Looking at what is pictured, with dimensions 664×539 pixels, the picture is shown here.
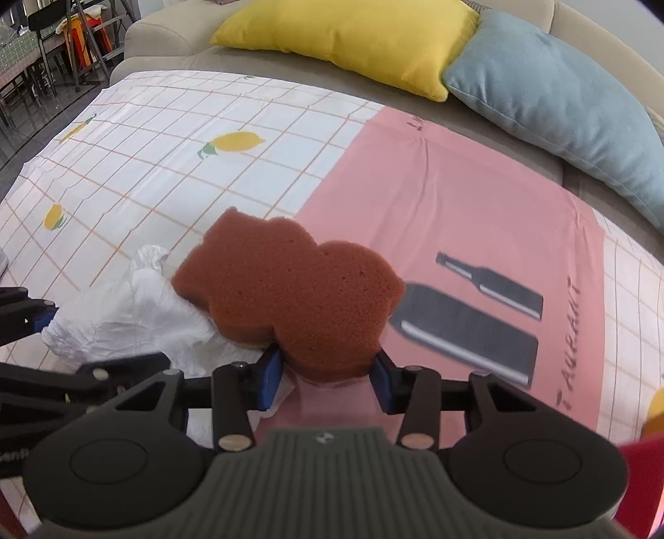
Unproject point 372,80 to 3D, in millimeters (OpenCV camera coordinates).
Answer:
(64, -288, 379)

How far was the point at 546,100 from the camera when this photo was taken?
0.268 m

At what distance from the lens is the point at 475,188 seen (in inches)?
10.62

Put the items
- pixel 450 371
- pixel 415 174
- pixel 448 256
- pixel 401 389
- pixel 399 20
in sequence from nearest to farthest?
pixel 401 389
pixel 450 371
pixel 448 256
pixel 415 174
pixel 399 20

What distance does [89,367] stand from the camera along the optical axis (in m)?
0.114

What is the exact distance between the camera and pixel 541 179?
0.945 ft

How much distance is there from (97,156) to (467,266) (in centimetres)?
43.1

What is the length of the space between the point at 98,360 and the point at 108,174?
10.12 inches

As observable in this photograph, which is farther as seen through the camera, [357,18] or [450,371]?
[357,18]

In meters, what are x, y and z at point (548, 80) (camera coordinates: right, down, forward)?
(0.292, -0.264, 0.267)

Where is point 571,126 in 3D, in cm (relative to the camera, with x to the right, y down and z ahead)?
(30.9, -19.4, 26.5)

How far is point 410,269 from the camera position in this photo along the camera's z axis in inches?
8.71

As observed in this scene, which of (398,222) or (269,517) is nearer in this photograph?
(269,517)

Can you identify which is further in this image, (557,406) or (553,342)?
(553,342)

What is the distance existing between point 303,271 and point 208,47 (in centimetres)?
69.6

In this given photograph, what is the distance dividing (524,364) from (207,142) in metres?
0.359

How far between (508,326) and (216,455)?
0.215 meters

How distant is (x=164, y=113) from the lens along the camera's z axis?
1.092 ft

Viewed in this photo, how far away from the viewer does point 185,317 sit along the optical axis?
0.140m

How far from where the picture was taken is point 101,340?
118mm

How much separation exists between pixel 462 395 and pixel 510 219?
0.232 m

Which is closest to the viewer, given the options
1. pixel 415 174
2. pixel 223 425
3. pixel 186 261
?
pixel 223 425

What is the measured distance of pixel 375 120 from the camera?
1.040ft
